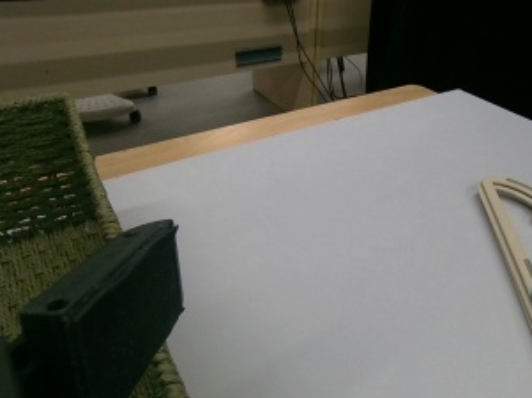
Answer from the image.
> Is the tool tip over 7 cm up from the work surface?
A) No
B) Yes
B) Yes
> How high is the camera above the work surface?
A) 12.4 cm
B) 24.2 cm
B) 24.2 cm
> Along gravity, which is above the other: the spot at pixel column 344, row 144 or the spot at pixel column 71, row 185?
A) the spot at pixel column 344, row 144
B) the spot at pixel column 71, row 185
B) the spot at pixel column 71, row 185
